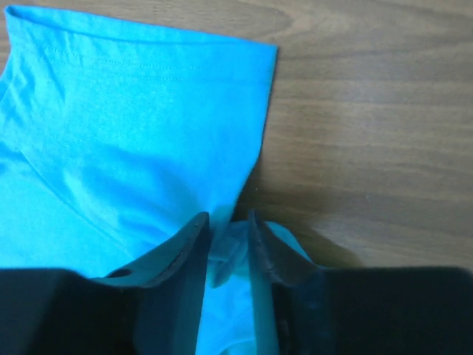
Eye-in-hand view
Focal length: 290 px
Q1. Compute the lateral displacement of the blue cloth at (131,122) from the center of the fingertips. Round it.
A1. Left by 6 centimetres

Q2. Is the blue cloth still farther away than 4 centimetres along the line the tool tip is pointing? Return a boolean.
A2. True

